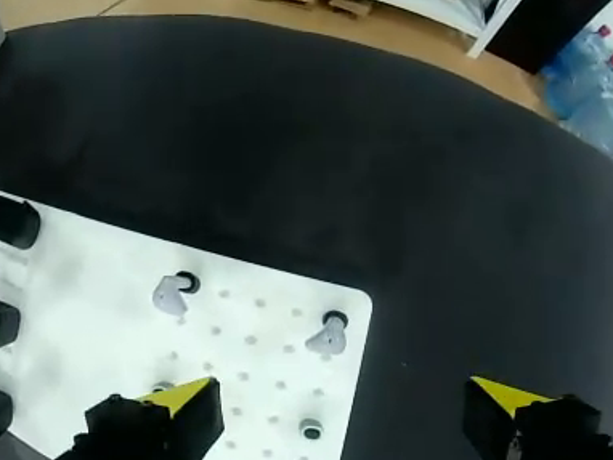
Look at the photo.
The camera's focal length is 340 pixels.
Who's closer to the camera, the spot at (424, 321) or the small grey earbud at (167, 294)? small grey earbud at (167, 294)
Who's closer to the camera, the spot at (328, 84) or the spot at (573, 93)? spot at (328, 84)
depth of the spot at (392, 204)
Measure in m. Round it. 0.20
